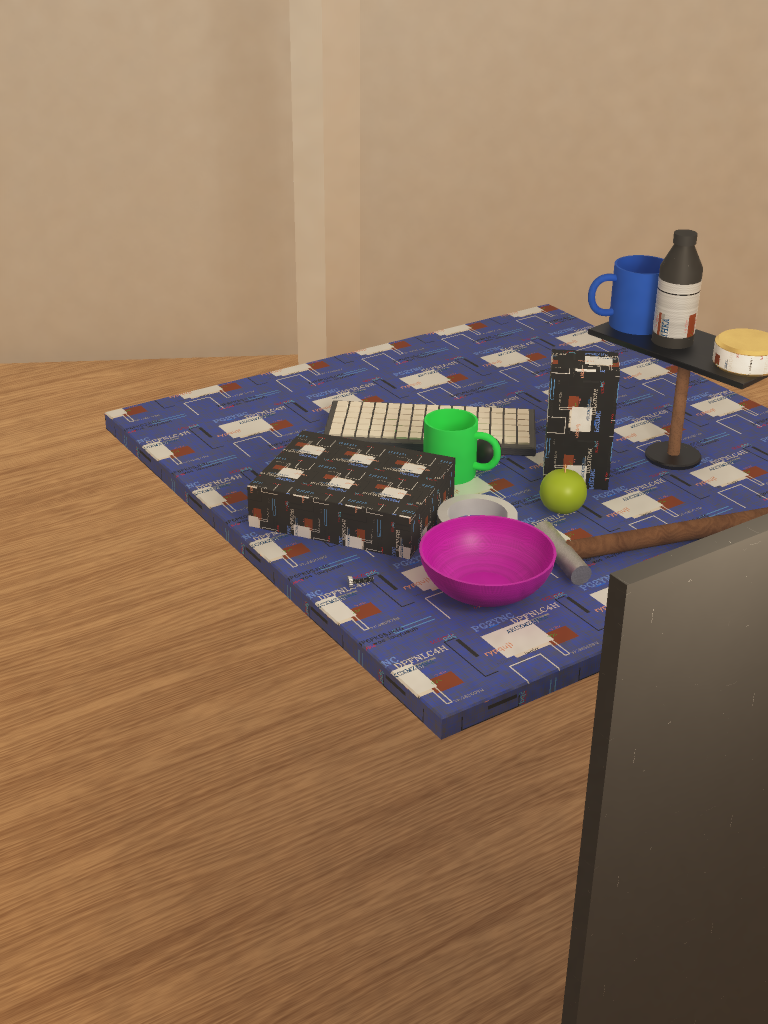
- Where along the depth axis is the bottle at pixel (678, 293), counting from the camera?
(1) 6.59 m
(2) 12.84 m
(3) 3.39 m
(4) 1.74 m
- (4)
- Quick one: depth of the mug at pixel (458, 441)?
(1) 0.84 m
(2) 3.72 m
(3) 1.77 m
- (3)
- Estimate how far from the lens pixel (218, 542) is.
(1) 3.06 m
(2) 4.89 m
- (1)
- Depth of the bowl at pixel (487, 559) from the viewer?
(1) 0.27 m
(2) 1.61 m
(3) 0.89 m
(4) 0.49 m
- (2)
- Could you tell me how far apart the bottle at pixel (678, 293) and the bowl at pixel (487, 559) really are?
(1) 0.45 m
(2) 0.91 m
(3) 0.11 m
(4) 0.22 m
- (1)
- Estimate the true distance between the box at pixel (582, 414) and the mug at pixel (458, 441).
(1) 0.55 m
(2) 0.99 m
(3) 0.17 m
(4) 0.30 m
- (3)
